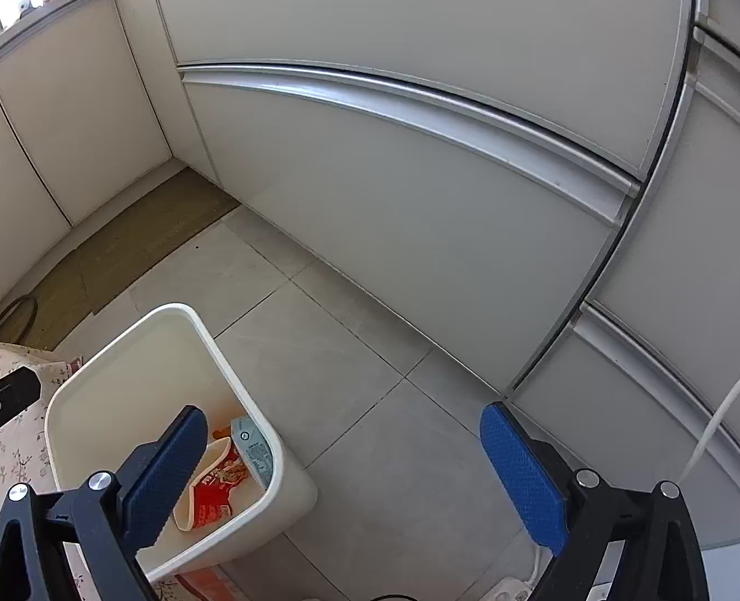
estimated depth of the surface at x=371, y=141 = 29.5 cm
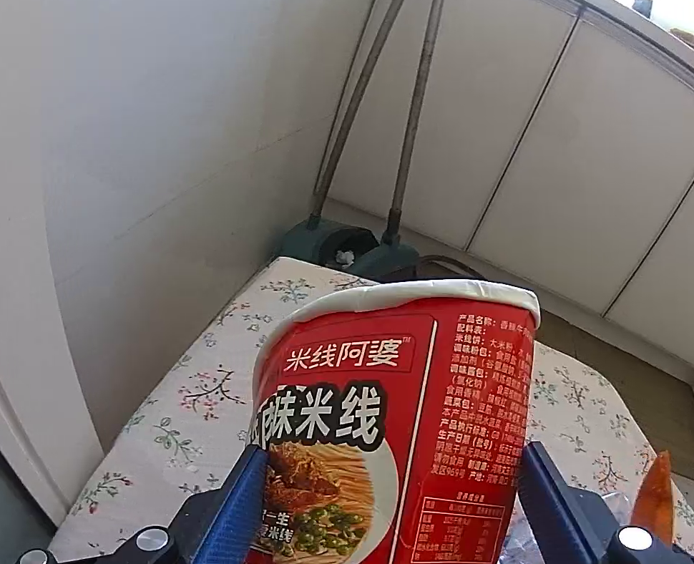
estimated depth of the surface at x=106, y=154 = 35.9 cm
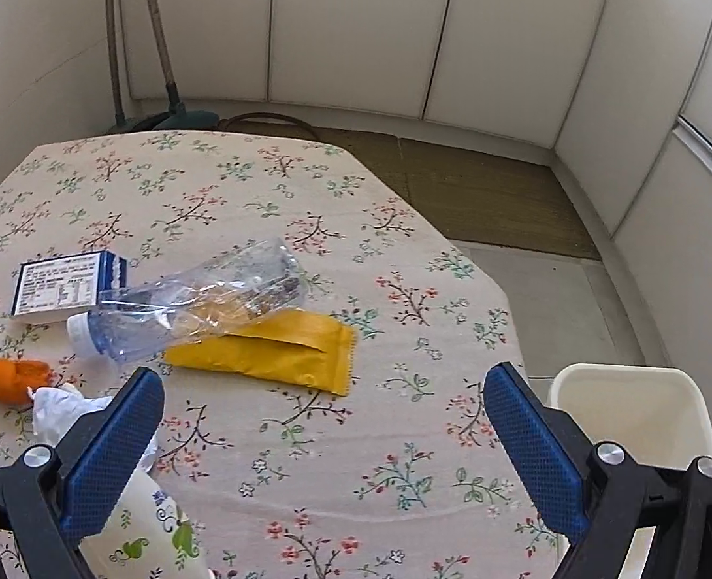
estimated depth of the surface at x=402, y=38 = 80.4 cm
